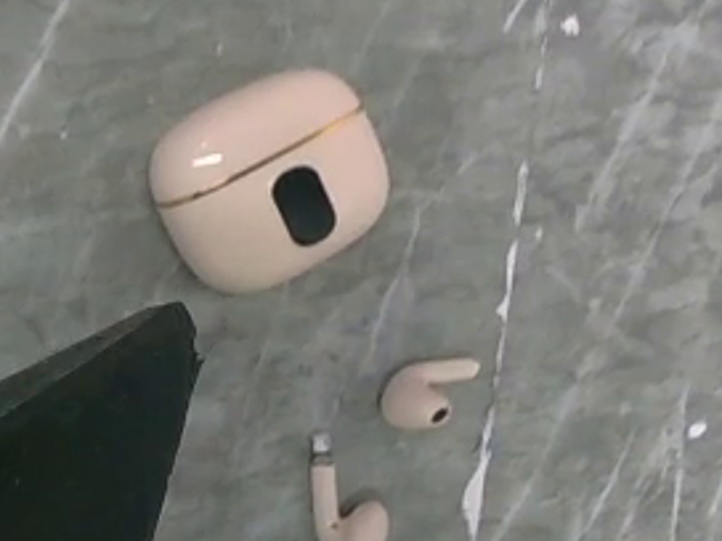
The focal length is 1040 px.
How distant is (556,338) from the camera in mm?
309

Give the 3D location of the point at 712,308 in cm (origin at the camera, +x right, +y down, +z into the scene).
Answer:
(11.7, 1.3, 33.6)

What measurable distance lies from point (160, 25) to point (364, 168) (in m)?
0.057

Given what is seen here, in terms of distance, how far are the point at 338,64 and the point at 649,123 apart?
10.6 cm

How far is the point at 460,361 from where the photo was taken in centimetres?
29.2

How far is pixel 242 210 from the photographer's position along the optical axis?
9.33 inches

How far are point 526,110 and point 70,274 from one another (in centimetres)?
13.0

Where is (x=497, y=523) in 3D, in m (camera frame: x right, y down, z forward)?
(0.041, 0.075, 0.309)

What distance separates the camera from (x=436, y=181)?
0.932ft

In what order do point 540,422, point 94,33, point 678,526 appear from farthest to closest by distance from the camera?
1. point 678,526
2. point 540,422
3. point 94,33

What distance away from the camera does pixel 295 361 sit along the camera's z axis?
10.78 inches

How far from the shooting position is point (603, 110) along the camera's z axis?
0.306 meters

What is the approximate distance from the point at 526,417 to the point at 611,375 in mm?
33

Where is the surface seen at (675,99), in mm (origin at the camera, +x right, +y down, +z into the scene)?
(99, -54, 317)

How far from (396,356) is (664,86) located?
12.1cm

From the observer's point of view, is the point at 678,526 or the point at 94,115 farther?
the point at 678,526

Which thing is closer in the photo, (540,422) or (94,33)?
(94,33)

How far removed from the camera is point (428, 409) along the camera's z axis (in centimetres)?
28.0

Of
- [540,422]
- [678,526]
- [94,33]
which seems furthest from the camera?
[678,526]

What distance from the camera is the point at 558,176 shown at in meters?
0.301

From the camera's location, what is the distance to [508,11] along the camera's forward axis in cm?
28.6

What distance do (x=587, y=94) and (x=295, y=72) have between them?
10.0 centimetres
